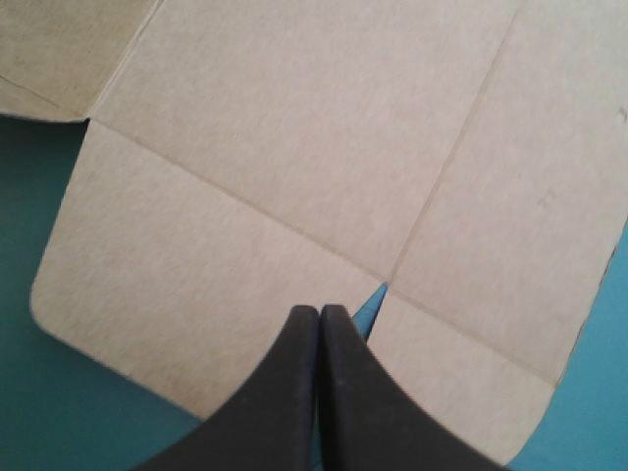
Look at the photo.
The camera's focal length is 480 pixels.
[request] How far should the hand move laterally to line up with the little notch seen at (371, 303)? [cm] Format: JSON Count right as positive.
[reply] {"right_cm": 2.9}
